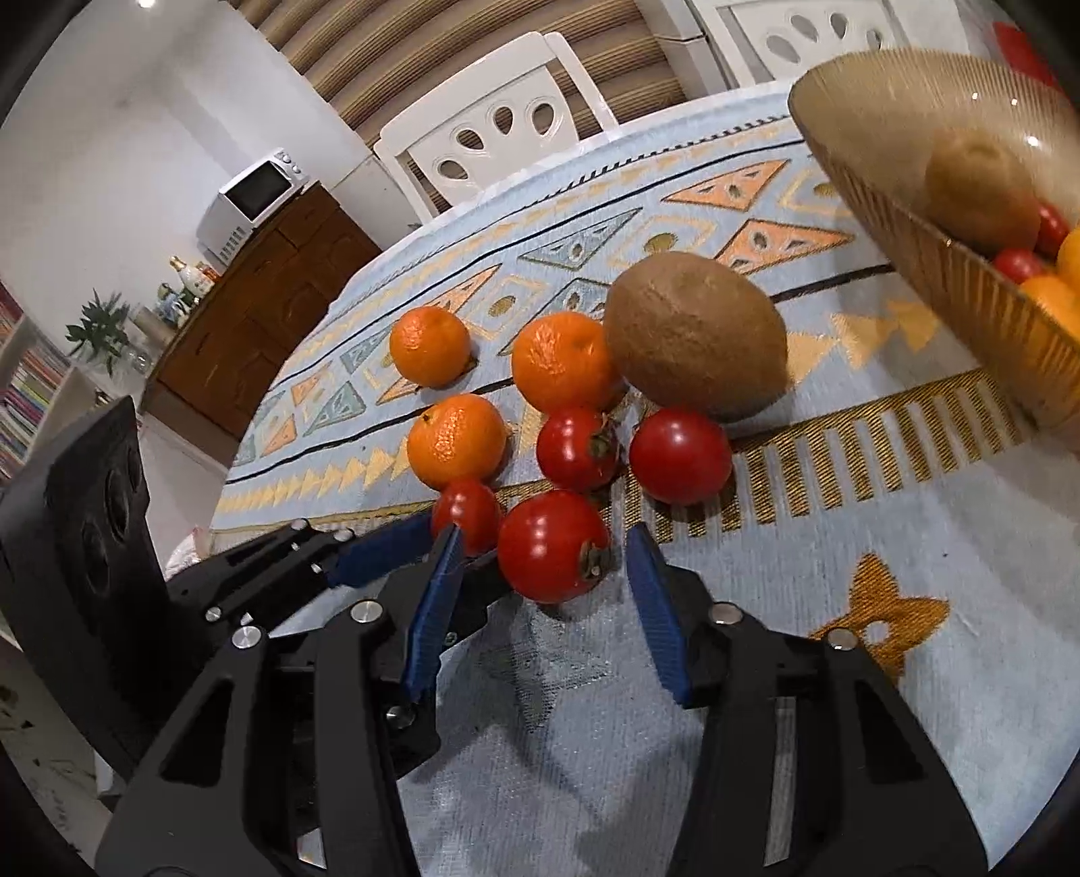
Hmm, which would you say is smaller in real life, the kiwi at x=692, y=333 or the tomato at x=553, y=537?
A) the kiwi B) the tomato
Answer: B) the tomato
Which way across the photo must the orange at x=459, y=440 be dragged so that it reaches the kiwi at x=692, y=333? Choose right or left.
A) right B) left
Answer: A) right
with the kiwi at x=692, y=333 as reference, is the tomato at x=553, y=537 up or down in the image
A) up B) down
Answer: B) down
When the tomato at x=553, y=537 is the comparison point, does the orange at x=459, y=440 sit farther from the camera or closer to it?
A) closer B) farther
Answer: B) farther
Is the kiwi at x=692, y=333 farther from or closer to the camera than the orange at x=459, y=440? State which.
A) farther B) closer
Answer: B) closer
